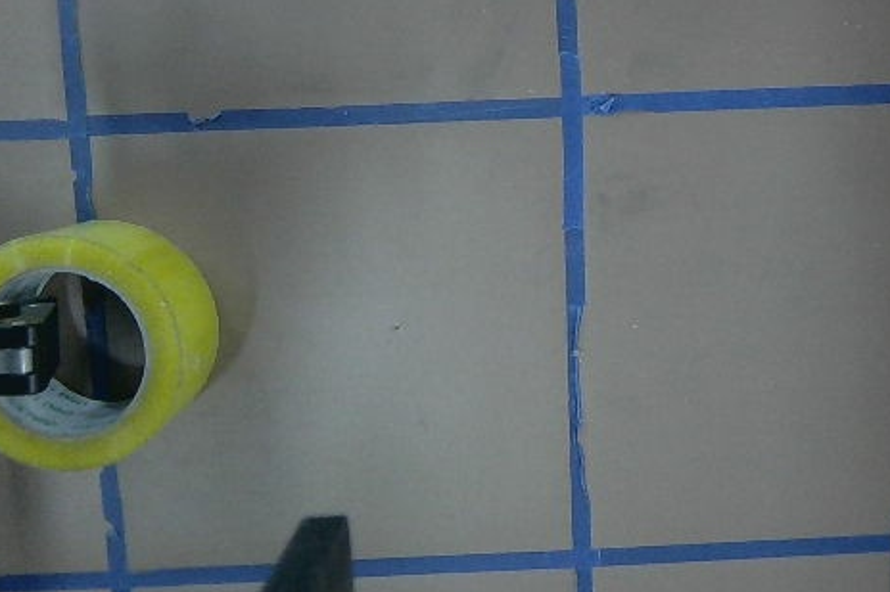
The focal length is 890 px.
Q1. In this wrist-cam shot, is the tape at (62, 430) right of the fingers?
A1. nope

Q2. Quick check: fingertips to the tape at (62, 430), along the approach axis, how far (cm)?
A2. about 25.4 centimeters

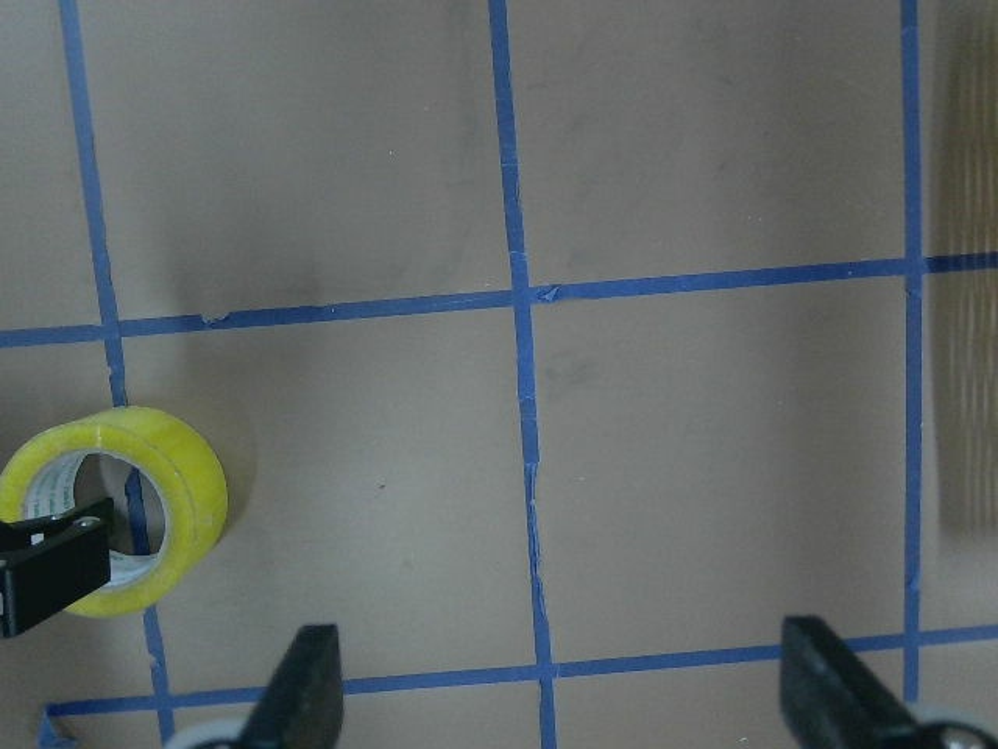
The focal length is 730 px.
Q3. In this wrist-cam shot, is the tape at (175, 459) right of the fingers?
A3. nope

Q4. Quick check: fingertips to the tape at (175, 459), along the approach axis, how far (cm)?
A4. about 24.0 centimeters

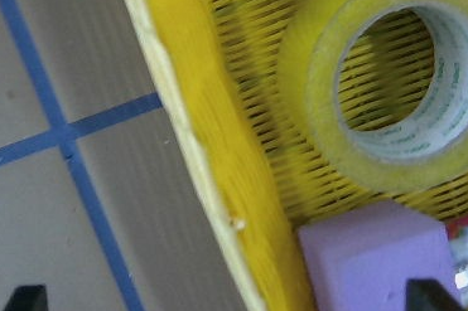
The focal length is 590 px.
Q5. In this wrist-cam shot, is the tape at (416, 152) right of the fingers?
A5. yep

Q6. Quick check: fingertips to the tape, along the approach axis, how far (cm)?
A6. about 14.5 centimeters

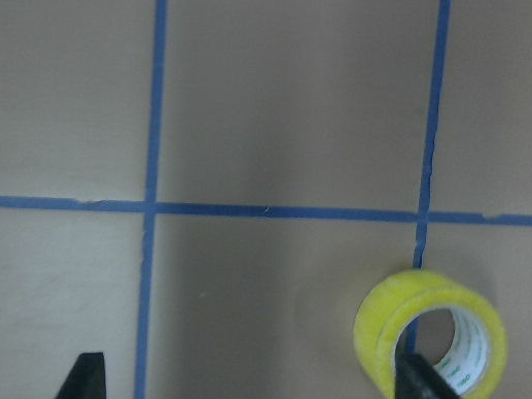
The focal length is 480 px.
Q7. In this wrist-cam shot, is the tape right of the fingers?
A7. yep

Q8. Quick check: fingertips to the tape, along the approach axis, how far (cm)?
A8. about 23.3 centimeters

